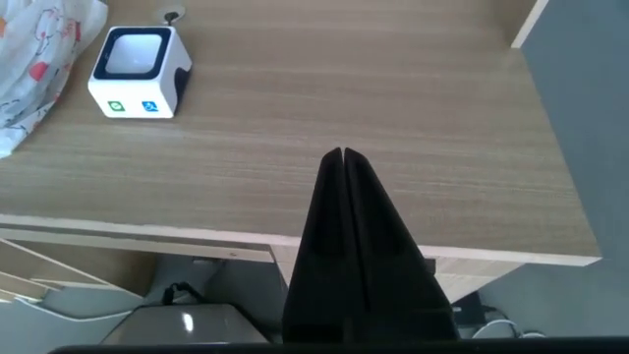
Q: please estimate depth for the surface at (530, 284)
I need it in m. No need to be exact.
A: 1.05
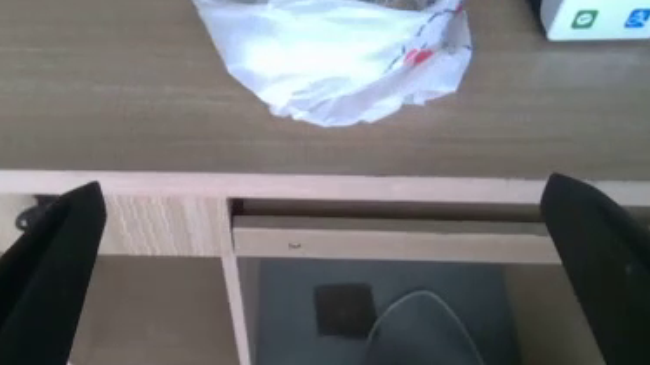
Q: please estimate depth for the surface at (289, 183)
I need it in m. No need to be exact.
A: 0.42
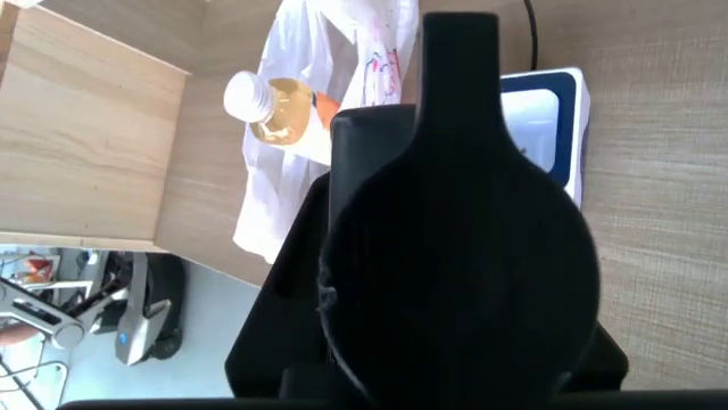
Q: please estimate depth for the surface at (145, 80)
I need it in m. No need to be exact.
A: 0.65
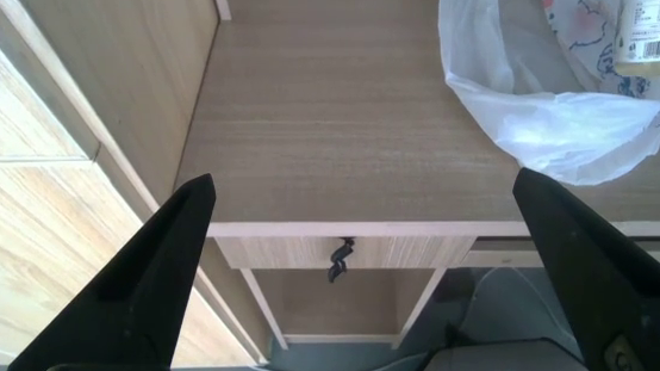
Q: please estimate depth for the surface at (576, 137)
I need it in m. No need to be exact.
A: 0.36
